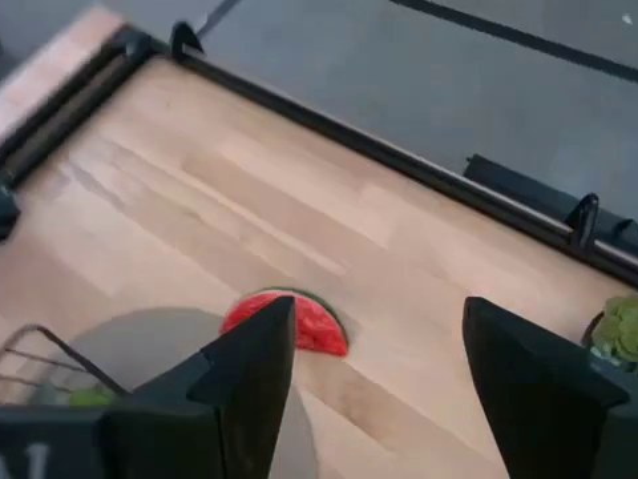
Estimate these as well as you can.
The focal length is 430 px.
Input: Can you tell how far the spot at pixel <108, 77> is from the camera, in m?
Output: 0.708 meters.
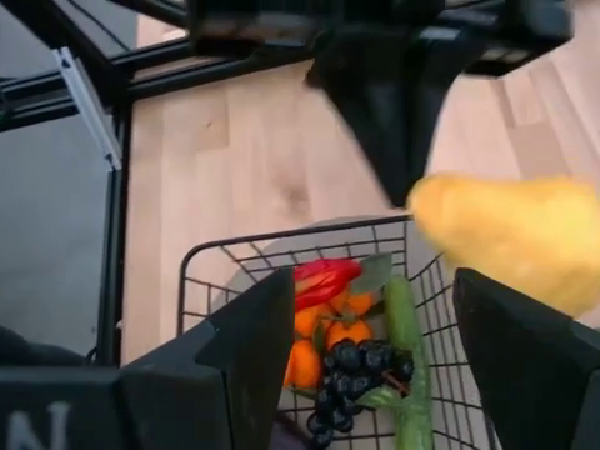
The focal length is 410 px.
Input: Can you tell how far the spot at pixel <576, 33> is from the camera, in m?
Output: 0.478 meters.
